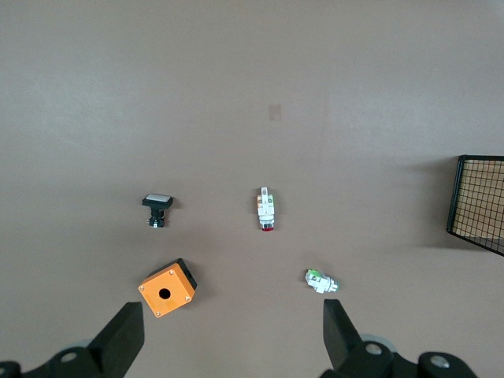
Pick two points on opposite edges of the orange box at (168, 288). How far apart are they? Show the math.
True span ≈ 7.7 cm
Opposite edges: (158, 271), (179, 307)
Apparent span = √((179 - 158)² + (307 - 271)²) = 42 px
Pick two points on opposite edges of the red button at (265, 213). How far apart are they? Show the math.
True span ≈ 8.1 cm
Opposite edges: (264, 187), (267, 230)
Apparent span = √((267 - 264)² + (230 - 187)²) = 43 px
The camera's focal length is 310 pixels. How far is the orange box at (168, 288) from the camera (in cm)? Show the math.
Distance from the camera = focal length × true span / apparent span = 310 × 7.7 / 42 = 56.8 cm
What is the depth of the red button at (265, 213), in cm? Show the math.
Distance from the camera = focal length × true span / apparent span = 310 × 8.1 / 43 = 58.4 cm
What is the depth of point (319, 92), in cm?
57.3
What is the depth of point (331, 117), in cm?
58.0
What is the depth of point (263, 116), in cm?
58.0
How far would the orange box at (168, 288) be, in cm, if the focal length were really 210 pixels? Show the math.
Distance from the camera = focal length × true span / apparent span = 210 × 7.7 / 42 = 38.5 cm
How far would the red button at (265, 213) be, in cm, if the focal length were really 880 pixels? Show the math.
Distance from the camera = focal length × true span / apparent span = 880 × 8.1 / 43 = 165.8 cm
